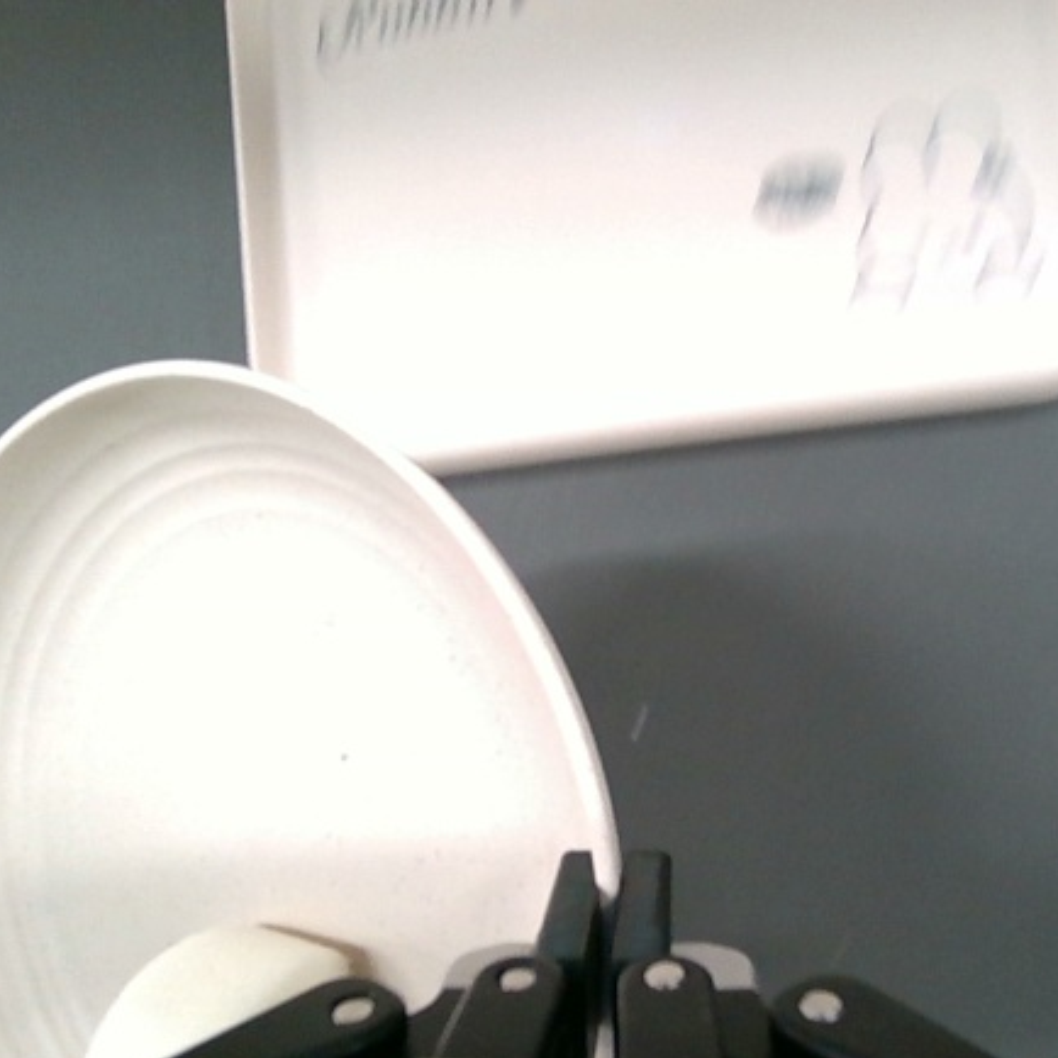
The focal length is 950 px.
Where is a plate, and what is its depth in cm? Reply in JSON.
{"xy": [220, 676], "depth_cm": 18.9}
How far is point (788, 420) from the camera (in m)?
0.318
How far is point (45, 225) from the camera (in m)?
0.373
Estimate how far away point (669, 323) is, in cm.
32.2
